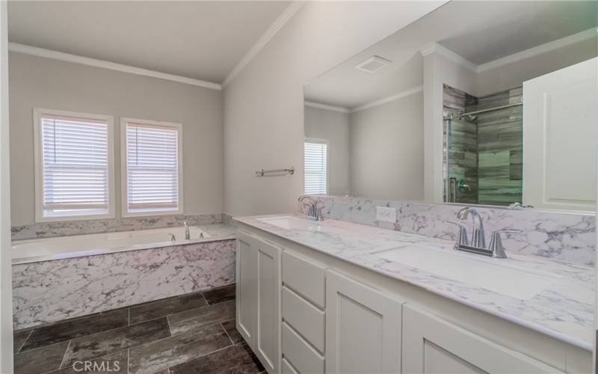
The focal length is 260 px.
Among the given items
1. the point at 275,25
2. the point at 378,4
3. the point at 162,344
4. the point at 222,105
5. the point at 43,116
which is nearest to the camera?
the point at 378,4

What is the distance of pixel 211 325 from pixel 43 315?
144 centimetres

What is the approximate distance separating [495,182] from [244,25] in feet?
8.70

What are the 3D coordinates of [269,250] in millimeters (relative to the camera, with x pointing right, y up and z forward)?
(-173, -370, 1534)

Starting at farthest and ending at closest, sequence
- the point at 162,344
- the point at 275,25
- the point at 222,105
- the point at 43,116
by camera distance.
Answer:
1. the point at 222,105
2. the point at 43,116
3. the point at 275,25
4. the point at 162,344

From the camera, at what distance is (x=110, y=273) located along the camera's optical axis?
8.21ft

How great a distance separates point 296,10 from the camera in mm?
2361

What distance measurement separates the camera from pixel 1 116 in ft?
1.59

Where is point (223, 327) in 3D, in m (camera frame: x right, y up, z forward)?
(-0.62, -1.17, 2.18)

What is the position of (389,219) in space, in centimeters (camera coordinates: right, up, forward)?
(54, -19, 157)

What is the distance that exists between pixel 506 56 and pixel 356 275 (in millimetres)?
1115

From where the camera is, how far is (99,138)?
3443 millimetres

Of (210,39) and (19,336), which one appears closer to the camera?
(19,336)

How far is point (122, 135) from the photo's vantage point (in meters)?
3.57

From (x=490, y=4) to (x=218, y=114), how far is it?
3787mm

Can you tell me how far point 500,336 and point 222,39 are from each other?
3319 mm

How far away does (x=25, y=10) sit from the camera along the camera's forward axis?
7.95ft

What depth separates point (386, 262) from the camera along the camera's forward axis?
0.96m

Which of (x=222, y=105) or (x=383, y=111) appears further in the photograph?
(x=222, y=105)

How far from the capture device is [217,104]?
167 inches

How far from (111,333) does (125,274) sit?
1.98ft

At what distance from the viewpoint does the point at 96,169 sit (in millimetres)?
3416

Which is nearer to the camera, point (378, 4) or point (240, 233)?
point (378, 4)
